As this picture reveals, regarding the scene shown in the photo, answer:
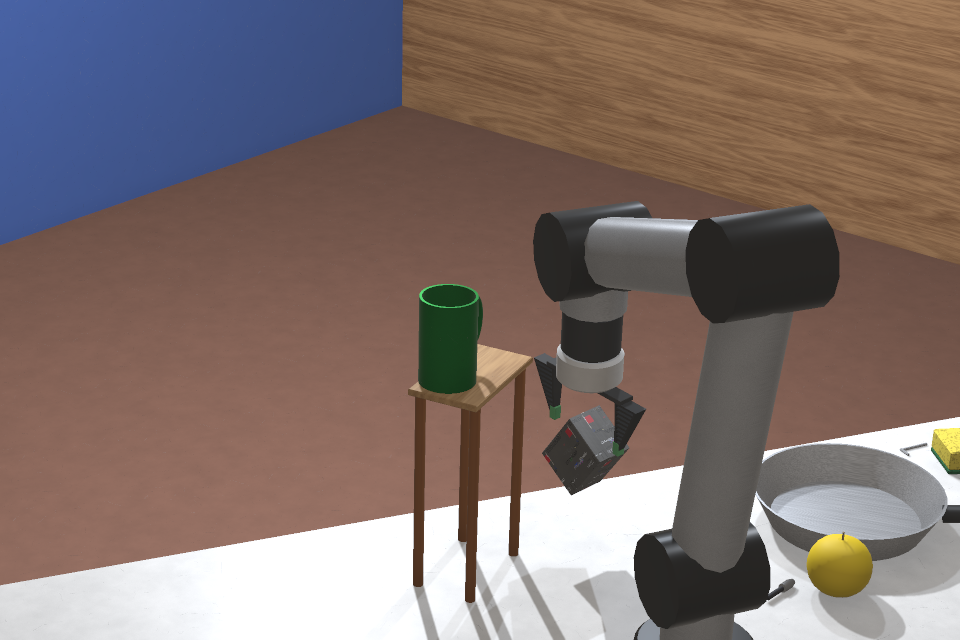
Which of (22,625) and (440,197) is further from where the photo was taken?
(440,197)

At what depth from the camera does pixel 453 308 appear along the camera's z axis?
2035 millimetres

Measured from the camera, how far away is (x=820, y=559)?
2.17 meters

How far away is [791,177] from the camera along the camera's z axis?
18.202 feet

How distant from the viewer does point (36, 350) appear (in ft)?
15.21

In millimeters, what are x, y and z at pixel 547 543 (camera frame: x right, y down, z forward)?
(82, 271, 2292)

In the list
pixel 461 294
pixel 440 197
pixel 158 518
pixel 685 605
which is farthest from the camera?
pixel 440 197

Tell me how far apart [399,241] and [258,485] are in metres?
1.42

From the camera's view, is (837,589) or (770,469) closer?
(837,589)

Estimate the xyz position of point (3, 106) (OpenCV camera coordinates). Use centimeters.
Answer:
(-129.0, -57.8, 511.1)

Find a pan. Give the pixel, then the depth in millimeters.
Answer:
(851,497), 2405 millimeters

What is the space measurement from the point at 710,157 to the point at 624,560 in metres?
3.57

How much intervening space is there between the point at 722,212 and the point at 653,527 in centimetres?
336.4

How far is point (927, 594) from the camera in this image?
7.251ft

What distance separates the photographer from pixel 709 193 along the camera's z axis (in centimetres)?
575.1

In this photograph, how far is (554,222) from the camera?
6.842ft

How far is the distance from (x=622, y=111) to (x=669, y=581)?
4018 millimetres

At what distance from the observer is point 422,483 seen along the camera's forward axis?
214.0 centimetres
